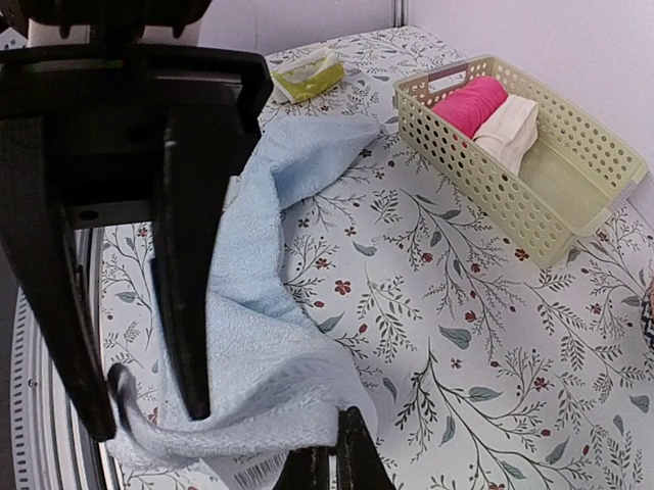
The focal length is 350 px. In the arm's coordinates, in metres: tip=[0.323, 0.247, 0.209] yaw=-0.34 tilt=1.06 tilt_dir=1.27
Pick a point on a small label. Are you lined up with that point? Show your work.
Small label: at (618, 201)
Where the gripper would land if it went straight down: (350, 443)
Error right in the image ≈ 0.291 m
Error up in the image ≈ 0.174 m
Image right, in the arm's axes = (cos(yaw), sin(yaw)) = (cos(-0.34), sin(-0.34)) = (0.943, -0.333)
Image up, in the arm's axes = (-sin(yaw), cos(yaw)) = (0.333, 0.943)
Move = error right · image right + error up · image up = 0.291 · (0.943, -0.333) + 0.174 · (0.333, 0.943) = (0.332, 0.067) m
New position = tip + move = (0.323, 0.247) + (0.332, 0.067) = (0.655, 0.314) m
Distance to move = √(0.332² + 0.067²) = 0.339 m
Lined up (within 0.02 m)? 0.339 ≥ 0.02, so no
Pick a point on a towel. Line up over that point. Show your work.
Towel: at (509, 132)
Where the gripper would land if it went straight down: (350, 443)
Error right in the image ≈ 0.217 m
Error up in the image ≈ 0.314 m
Image right, in the arm's axes = (cos(yaw), sin(yaw)) = (cos(-0.34), sin(-0.34)) = (0.943, -0.333)
Image up, in the arm's axes = (-sin(yaw), cos(yaw)) = (0.333, 0.943)
Move = error right · image right + error up · image up = 0.217 · (0.943, -0.333) + 0.314 · (0.333, 0.943) = (0.309, 0.224) m
New position = tip + move = (0.323, 0.247) + (0.309, 0.224) = (0.632, 0.471) m
Distance to move = √(0.309² + 0.224²) = 0.382 m
Lined up before the move (within 0.02 m)? 0.382 ≥ 0.02, so no
